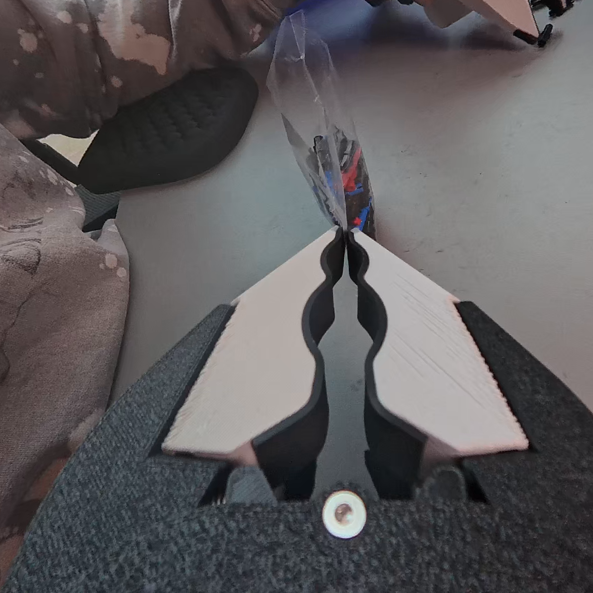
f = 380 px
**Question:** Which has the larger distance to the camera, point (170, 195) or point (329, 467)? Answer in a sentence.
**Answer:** Point (170, 195) is further.

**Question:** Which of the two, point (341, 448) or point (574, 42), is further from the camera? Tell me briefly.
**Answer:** Point (574, 42).

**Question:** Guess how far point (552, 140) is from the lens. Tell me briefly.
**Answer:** About 7.1 in from the camera.

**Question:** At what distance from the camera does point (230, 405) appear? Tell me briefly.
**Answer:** Maybe 3.0 in.

